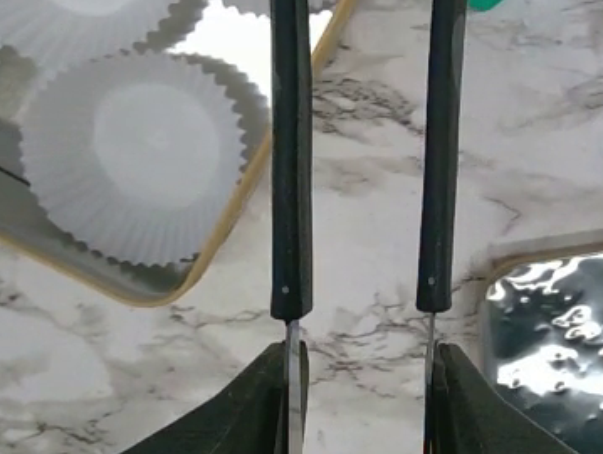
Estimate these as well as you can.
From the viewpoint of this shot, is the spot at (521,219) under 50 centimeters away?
Yep.
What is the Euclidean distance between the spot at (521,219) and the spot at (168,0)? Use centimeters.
Approximately 16 centimeters.
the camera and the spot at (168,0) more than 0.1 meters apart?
Yep.
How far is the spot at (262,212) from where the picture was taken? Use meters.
Approximately 0.28 meters.
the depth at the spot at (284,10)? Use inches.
Approximately 4 inches.
